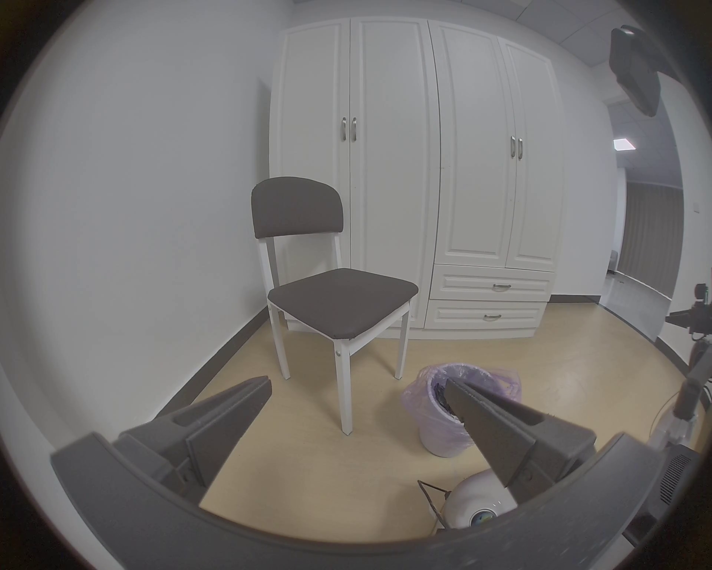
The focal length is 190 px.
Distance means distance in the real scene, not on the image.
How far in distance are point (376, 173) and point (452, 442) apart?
991mm

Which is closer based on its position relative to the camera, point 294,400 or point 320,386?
point 294,400

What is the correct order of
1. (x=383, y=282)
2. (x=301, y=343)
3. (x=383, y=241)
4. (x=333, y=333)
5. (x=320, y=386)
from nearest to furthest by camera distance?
(x=333, y=333)
(x=383, y=282)
(x=320, y=386)
(x=383, y=241)
(x=301, y=343)

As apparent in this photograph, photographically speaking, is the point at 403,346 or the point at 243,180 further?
the point at 243,180

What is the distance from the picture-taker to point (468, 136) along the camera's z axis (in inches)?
25.41

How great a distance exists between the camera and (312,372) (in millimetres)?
823

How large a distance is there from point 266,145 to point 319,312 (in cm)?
129.5

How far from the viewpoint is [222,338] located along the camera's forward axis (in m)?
0.826

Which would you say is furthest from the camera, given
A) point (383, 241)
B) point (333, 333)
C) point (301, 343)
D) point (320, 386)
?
point (301, 343)

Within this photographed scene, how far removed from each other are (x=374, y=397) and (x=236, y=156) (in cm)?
134.9

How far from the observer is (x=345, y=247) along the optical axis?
0.903 metres

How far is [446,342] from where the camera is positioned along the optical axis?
1.014 m

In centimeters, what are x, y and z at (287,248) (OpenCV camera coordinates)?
(-34.0, -18.9, 93.0)

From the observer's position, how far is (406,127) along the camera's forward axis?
2.206 feet

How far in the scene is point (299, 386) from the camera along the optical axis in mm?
742

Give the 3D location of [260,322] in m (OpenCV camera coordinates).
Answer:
(-0.615, 0.236, 1.166)

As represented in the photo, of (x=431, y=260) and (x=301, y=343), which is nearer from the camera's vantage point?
(x=431, y=260)

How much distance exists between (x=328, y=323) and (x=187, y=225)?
724 millimetres

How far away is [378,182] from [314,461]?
106.4 centimetres

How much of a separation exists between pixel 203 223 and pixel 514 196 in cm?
144.4

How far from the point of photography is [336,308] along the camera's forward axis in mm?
473

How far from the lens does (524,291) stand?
855mm

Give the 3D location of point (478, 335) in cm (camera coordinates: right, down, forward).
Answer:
(72.3, 28.9, 99.8)
